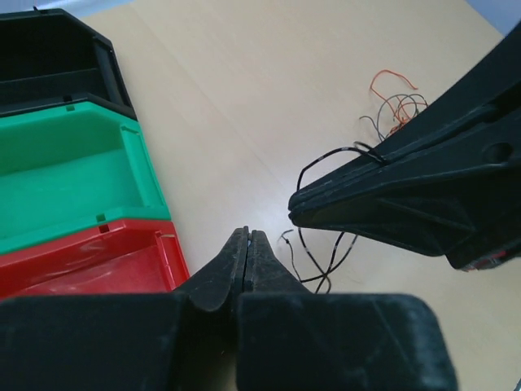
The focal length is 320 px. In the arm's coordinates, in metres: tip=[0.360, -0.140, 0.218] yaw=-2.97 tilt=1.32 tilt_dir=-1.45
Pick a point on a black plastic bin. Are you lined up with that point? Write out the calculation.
Black plastic bin: pixel (57, 63)
Spot straight below the gripper: (220, 295)
Gap right in the image ≈ -0.206 m
Gap up in the image ≈ 0.254 m
Image right, in the arm's axes = (cos(yaw), sin(yaw)) = (cos(-2.97), sin(-2.97)) = (-0.985, -0.171)
Image up, in the arm's axes = (-sin(yaw), cos(yaw)) = (0.171, -0.985)
Move = gap right · image right + gap up · image up = -0.206 · (-0.985, -0.171) + 0.254 · (0.171, -0.985) = (0.246, -0.215) m
Target = tip + move = (0.360, -0.140) + (0.246, -0.215) = (0.606, -0.355) m
Distance to move = √(0.246² + (-0.215)²) = 0.327 m
Lined up (within 0.02 m)? 0.327 ≥ 0.02, so no
